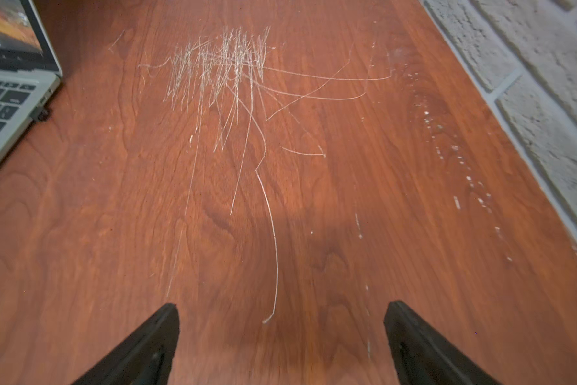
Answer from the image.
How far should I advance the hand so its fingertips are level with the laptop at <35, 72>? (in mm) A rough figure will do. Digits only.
210

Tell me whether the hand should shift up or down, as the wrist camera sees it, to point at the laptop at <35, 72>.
up

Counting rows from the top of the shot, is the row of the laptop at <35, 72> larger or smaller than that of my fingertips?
smaller

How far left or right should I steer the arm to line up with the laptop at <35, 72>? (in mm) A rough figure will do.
left 287

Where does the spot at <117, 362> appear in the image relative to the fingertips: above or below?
below

